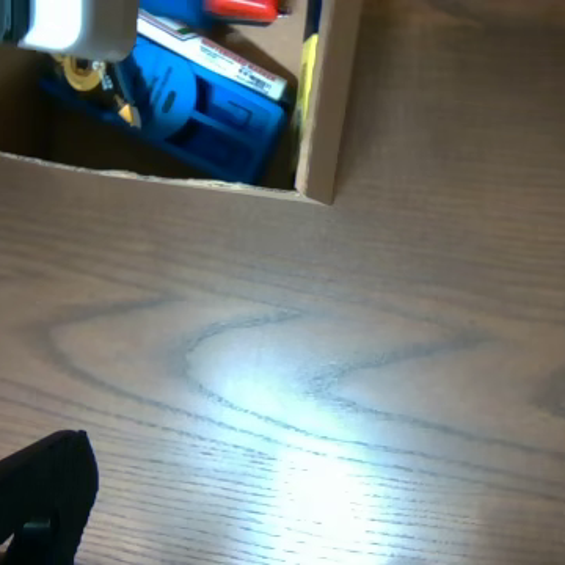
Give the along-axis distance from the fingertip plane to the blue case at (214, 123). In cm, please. 22.8
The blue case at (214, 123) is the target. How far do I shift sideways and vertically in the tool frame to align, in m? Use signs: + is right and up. -0.069, 0.033
